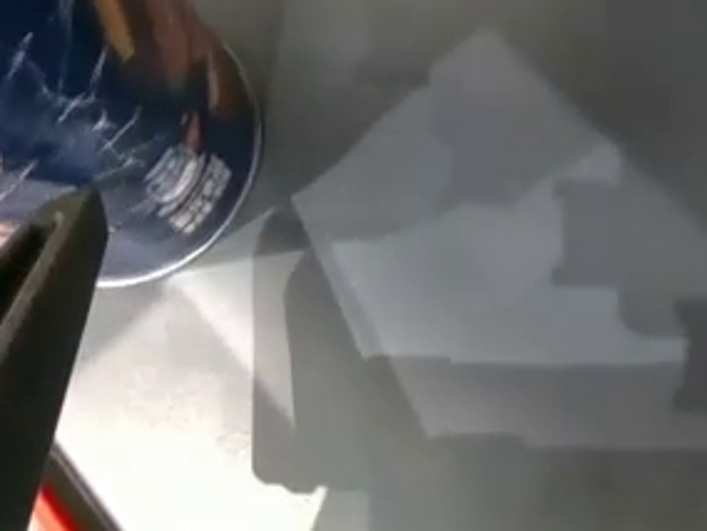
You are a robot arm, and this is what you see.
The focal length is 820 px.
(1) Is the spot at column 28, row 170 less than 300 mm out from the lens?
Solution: Yep.
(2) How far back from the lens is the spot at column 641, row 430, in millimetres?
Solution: Roughly 181 mm.
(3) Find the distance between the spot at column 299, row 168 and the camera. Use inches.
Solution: Roughly 7.9 in.
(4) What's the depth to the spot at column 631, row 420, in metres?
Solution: Roughly 0.181 m.
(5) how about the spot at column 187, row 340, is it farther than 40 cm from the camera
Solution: Nope.
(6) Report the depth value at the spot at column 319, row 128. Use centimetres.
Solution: Roughly 20.3 cm.
